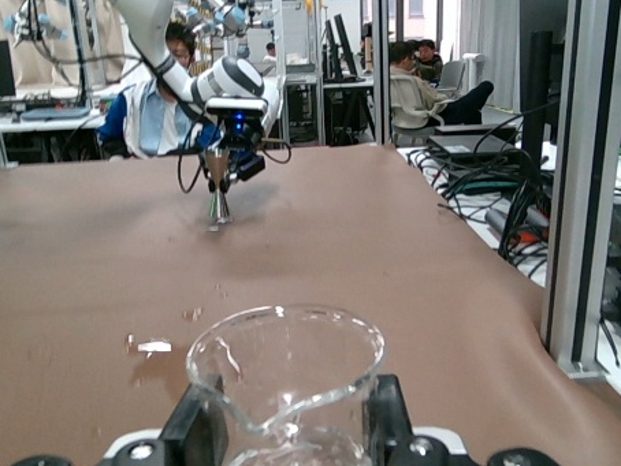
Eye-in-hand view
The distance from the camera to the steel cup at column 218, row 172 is 37.7 inches.
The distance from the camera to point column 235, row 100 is 41.7 inches.
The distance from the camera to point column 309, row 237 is 35.1 inches.
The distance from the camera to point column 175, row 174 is 54.5 inches.
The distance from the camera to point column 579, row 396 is 18.4 inches.
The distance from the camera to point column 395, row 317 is 24.5 inches.
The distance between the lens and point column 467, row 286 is 27.1 inches.
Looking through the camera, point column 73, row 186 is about 51.9 inches away.
